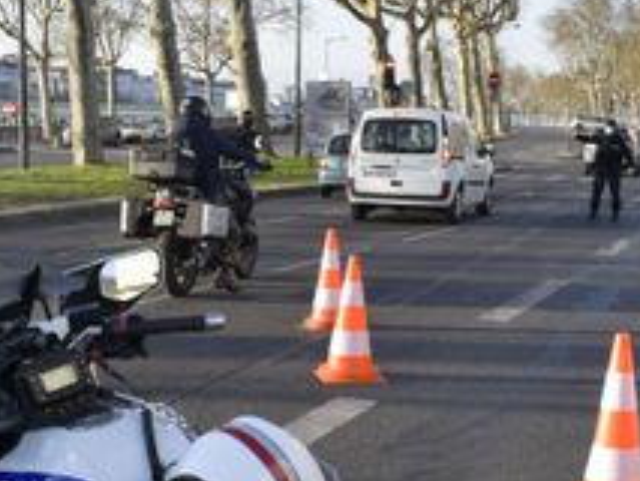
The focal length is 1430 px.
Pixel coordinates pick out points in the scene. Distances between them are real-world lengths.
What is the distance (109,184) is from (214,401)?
1871 cm

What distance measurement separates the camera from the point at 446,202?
2266cm

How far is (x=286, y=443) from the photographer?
2906 mm

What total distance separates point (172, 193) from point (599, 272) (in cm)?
526

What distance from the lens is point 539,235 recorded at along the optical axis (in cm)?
2096

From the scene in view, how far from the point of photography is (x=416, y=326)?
11.3m

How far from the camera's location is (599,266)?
1656 cm

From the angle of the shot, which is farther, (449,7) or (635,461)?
(449,7)

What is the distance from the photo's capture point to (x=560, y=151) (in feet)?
233

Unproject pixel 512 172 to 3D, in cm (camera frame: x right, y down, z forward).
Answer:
(642, -225, 4772)

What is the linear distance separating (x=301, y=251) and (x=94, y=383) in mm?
14775

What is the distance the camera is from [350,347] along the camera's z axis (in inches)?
354

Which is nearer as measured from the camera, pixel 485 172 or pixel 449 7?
pixel 485 172

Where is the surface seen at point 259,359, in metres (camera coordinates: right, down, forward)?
(-0.41, 0.81, 9.66)

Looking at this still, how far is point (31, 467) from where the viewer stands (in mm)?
3035

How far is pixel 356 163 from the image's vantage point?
76.4 ft

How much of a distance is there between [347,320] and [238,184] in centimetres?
542

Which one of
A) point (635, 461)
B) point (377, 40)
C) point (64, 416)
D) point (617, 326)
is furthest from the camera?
point (377, 40)

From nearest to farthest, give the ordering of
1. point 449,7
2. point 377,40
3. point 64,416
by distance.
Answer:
point 64,416
point 377,40
point 449,7

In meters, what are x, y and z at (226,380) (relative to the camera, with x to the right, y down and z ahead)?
(-0.58, 0.87, 8.87)

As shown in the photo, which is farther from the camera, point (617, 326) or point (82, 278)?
point (617, 326)

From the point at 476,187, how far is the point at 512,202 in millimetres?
5807

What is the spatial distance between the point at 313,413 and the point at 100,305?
177 inches
